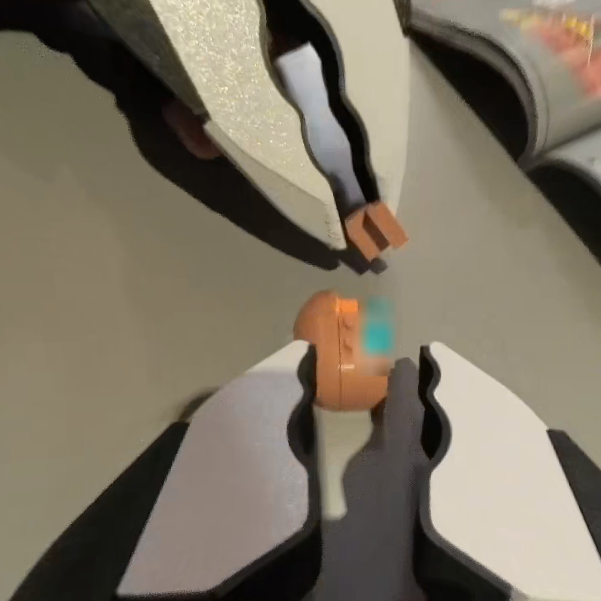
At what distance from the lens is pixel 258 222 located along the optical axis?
7.68 inches

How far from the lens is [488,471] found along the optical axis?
0.245ft

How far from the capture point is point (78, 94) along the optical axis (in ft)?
0.748

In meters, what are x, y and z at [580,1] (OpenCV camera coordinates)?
(0.131, -0.134, 0.213)

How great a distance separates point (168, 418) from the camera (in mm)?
157

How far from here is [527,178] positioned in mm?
205

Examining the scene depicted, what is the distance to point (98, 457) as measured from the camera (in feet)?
0.496

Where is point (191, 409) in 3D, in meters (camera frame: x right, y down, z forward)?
(-0.036, 0.040, 0.158)

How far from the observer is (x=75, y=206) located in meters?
0.200

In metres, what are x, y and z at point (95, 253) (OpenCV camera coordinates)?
(-0.075, -0.014, 0.189)

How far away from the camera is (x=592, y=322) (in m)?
0.169

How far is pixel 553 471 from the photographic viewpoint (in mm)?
73
